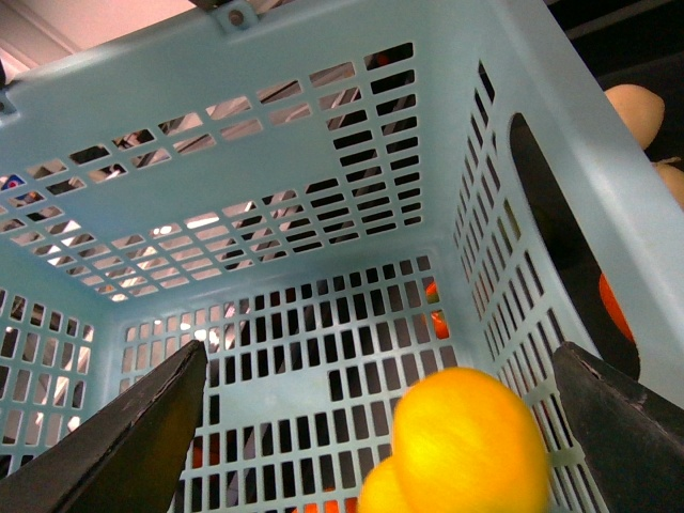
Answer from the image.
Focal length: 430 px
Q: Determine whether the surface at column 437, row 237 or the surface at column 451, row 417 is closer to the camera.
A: The surface at column 451, row 417 is the nearer one.
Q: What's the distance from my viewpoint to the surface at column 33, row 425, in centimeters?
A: Estimated at 29.6 centimetres.
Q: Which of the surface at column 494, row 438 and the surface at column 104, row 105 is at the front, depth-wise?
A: Pretty sure it's the surface at column 494, row 438.
